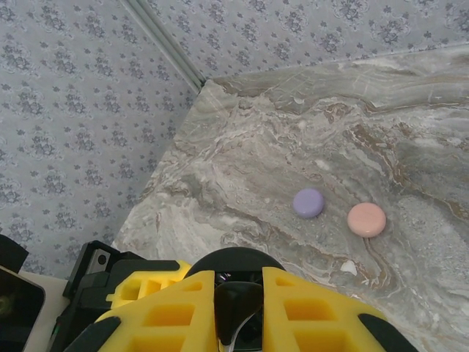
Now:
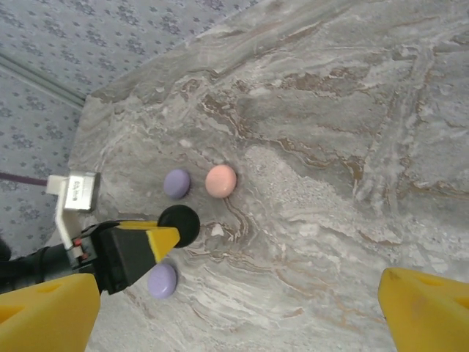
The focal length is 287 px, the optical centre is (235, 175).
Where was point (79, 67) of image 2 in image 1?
[215, 53]
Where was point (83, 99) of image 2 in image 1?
[202, 81]
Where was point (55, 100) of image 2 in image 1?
[178, 75]
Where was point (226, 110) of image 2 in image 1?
[380, 148]
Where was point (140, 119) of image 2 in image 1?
[269, 122]
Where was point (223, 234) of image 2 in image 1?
[355, 273]
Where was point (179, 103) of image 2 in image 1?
[322, 122]
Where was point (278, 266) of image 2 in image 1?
[425, 334]
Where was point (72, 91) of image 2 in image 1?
[194, 71]
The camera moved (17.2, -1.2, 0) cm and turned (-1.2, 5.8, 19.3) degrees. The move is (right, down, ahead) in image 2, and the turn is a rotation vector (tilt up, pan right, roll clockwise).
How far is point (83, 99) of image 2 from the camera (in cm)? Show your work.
In image 1: (202, 81)
Lens distortion: small
Without the rotation = (202, 81) rotated by (1.2, -5.8, -19.3) degrees = (141, 94)
Parallax in x = 141 - 83 = 58 px
Pixels from centre = 141 - 235 = -94 px
Depth = (focal length * move right - pixels from centre * move ahead) / parallax = (287 * 17.2 - (-94) * 0) / 58 = (4936.4 - 0) / 58 = 4936.4 / 58 = 85.1 cm
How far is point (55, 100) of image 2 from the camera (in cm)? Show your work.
In image 1: (178, 75)
Lens distortion: small
Without the rotation = (178, 75) rotated by (1.2, -5.8, -19.3) degrees = (115, 95)
Parallax in x = 115 - 55 = 60 px
Pixels from centre = 115 - 235 = -120 px
Depth = (focal length * move right - pixels from centre * move ahead) / parallax = (287 * 17.2 - (-120) * 0) / 60 = (4936.4 - 0) / 60 = 4936.4 / 60 = 82.3 cm
